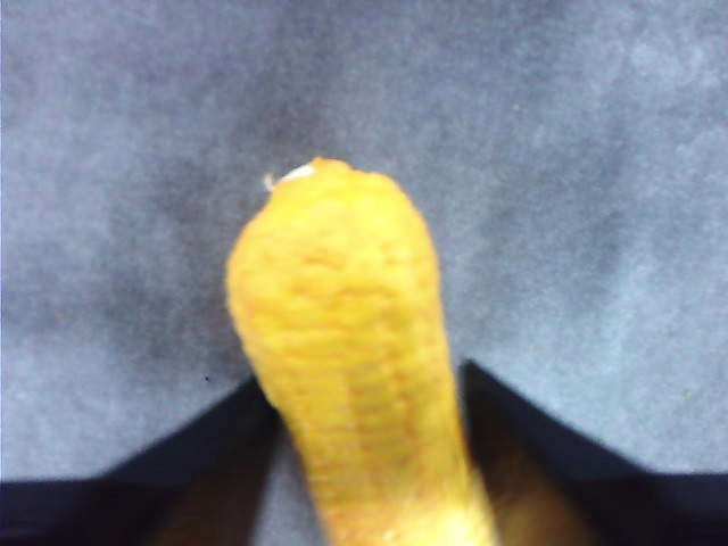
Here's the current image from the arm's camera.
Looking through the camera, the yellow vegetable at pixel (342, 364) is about 101 mm away.
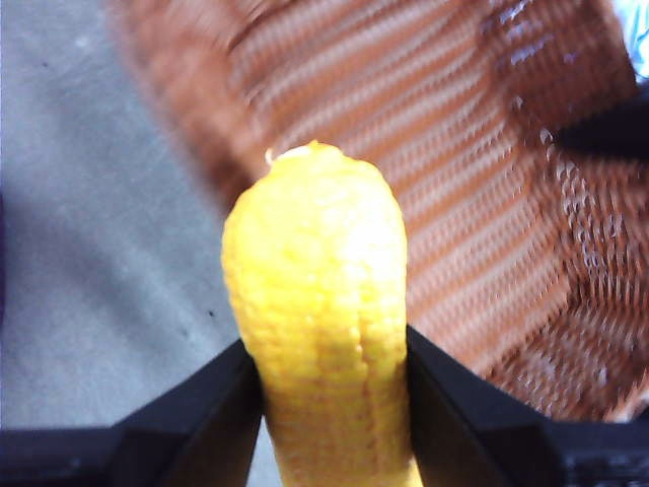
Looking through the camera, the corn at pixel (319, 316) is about 95 mm away.
